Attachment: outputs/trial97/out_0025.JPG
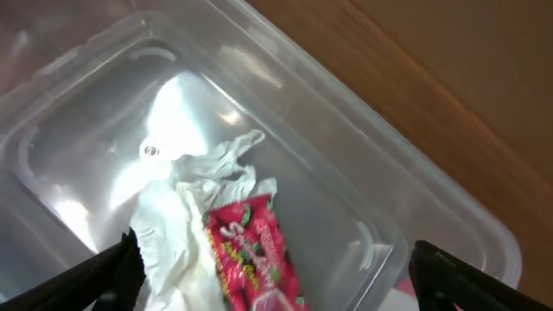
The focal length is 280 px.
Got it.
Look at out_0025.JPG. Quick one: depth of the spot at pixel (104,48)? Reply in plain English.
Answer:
Looks like 241 millimeters.
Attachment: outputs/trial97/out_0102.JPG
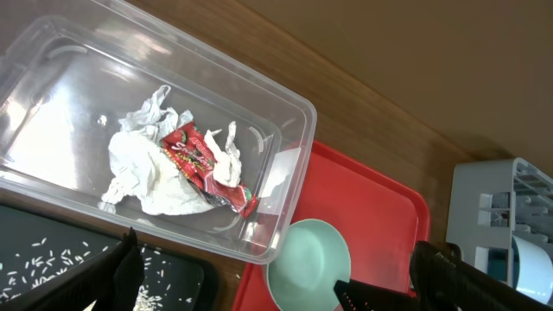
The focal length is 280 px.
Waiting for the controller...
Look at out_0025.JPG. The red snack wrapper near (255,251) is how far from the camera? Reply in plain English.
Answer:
It's roughly 192 millimeters from the lens.
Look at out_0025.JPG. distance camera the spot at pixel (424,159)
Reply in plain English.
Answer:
Roughly 156 millimeters.
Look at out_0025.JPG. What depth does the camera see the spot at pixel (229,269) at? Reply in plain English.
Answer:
Roughly 183 millimeters from the viewpoint.
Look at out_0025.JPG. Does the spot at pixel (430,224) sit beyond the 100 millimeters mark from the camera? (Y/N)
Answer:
Y.
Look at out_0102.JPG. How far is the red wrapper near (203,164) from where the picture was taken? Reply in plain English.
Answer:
334 millimeters, roughly.
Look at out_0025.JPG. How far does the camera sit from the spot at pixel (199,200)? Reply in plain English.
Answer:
Depth: 198 millimeters.
